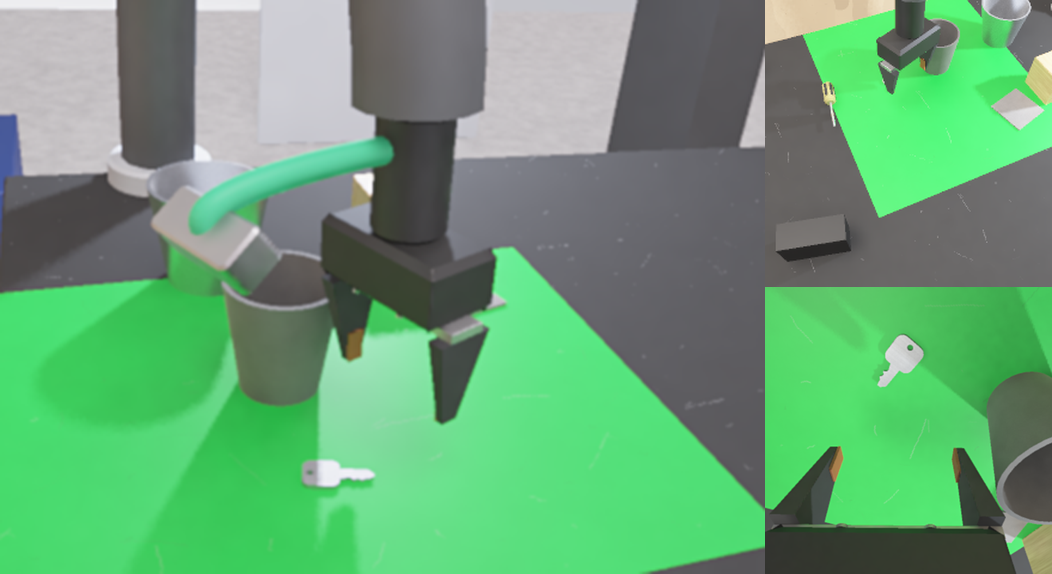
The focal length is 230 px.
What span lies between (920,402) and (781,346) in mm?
101

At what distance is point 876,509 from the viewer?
263 millimetres

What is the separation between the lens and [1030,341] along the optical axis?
141 millimetres

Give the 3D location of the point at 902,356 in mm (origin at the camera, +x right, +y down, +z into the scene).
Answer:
(-4, -48, 148)

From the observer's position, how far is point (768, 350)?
0.154 m

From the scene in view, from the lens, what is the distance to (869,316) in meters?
0.138

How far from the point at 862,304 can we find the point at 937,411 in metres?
0.087

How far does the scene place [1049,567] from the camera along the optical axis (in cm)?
24.0

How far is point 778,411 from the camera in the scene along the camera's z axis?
18.5 centimetres

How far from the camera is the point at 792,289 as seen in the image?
0.432 feet

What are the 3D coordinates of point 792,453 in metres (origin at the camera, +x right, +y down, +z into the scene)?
(-0.106, 0.021, 0.213)

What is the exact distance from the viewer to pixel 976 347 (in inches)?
5.71

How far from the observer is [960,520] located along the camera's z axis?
268 millimetres

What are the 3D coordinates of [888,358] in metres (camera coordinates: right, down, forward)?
(-0.013, -0.047, 0.149)
